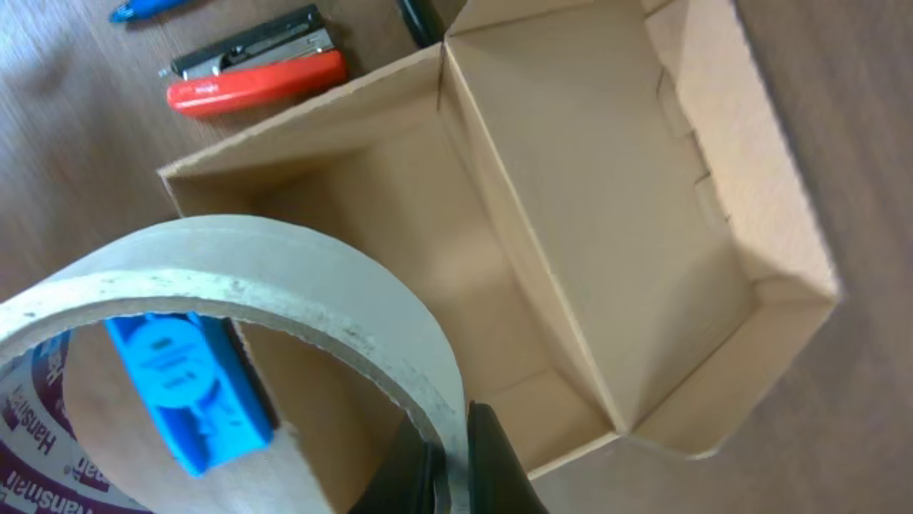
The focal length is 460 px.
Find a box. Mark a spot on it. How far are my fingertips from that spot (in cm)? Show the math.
Where the fingertips would meet: pixel (451, 425), depth ≈ 9.5 cm
Box: pixel (549, 164), depth ≈ 21.4 cm
Forward = object depth − fingertip depth = 21.4 − 9.5 = 11.9 cm
Right of the fingertips ≈ 4.5 cm
Down from the fingertips ≈ -7.7 cm
Total distance = √(forward² + right² + down²) = √(11.9² + 4.5² + (-7.7)²) = 14.9 cm
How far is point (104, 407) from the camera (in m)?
0.30
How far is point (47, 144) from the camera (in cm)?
29.0
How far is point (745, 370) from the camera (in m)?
0.22
